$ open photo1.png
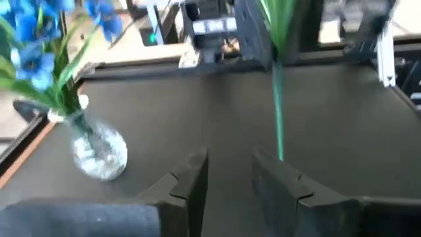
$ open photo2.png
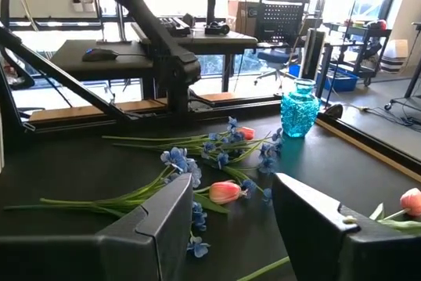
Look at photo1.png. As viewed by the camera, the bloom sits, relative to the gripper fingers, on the left.
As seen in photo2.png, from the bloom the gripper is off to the left.
